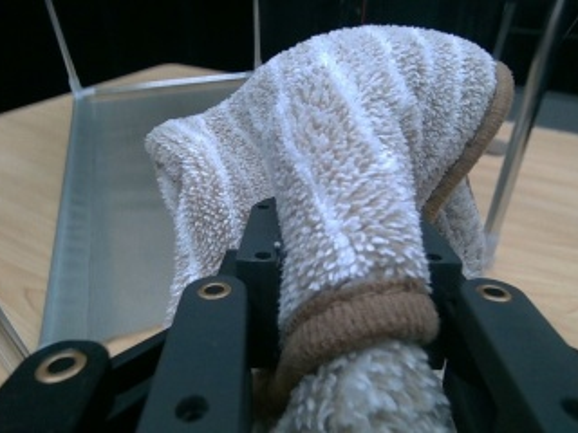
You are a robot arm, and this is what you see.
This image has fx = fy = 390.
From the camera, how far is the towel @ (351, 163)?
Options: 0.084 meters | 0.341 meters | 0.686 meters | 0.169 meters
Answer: 0.084 meters
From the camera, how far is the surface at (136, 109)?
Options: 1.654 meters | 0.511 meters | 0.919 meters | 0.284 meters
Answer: 0.511 meters
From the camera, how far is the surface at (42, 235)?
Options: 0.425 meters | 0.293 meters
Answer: 0.293 meters
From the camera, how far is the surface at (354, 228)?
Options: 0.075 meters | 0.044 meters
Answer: 0.075 meters
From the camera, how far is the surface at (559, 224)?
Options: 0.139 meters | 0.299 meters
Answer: 0.299 meters
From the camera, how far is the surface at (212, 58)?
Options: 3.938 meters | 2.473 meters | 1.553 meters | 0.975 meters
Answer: 1.553 meters
